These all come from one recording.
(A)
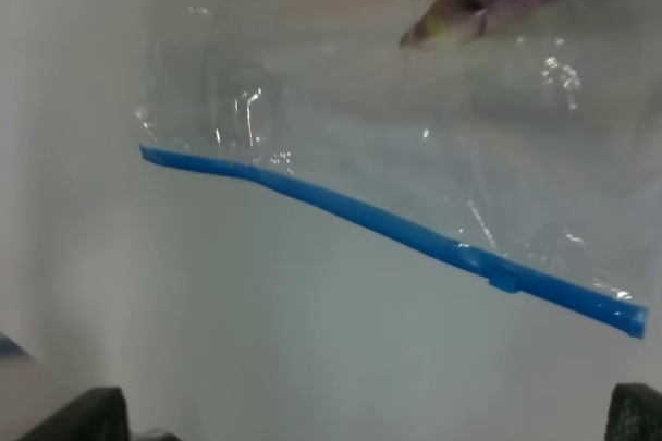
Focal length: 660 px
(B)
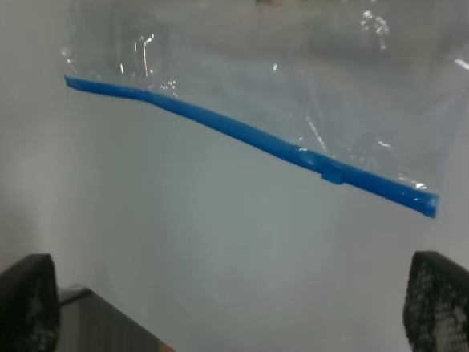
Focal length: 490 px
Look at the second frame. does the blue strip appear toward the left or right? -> right
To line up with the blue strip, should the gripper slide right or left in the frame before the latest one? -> right
